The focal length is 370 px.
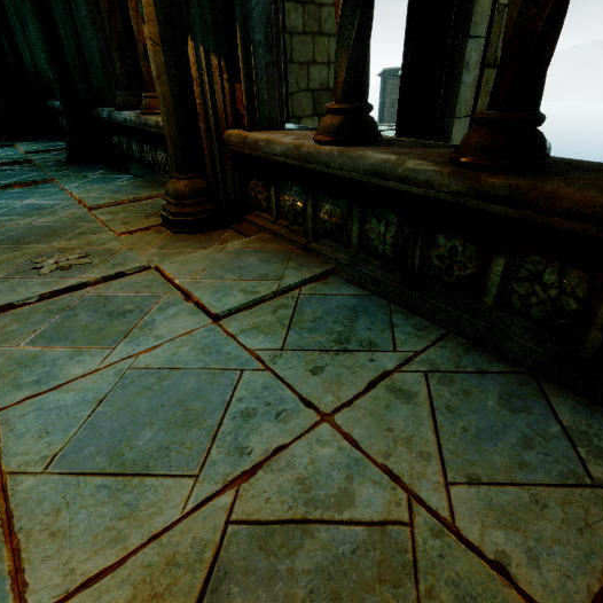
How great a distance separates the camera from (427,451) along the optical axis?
1291 mm

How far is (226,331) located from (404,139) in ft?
5.53

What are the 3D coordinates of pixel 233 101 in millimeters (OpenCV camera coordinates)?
(-519, -1539, 2894)

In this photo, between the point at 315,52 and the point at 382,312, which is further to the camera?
the point at 315,52

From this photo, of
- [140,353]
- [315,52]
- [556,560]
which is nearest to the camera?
[556,560]

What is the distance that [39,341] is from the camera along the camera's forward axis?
195 centimetres

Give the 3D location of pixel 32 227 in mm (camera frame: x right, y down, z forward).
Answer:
(-2454, -670, 3486)

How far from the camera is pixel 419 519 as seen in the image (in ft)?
3.56

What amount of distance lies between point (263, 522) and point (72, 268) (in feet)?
7.45

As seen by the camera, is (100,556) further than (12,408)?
No

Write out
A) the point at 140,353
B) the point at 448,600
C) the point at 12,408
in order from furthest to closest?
the point at 140,353 > the point at 12,408 > the point at 448,600

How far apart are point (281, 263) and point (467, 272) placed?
126 centimetres

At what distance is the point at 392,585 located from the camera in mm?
946

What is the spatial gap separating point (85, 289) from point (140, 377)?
1.08 metres

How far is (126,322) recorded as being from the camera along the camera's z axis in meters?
2.07

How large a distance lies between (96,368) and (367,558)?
1.42 metres

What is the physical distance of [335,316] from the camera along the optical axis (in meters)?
2.06

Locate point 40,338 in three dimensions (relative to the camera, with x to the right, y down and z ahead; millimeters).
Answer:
(-1354, 198, 1968)

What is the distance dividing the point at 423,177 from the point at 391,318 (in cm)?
75

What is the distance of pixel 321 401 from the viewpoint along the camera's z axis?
1.51 metres

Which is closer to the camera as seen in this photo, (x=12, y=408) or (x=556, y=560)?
(x=556, y=560)

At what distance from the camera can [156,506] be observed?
116 cm

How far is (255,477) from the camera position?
48.5 inches
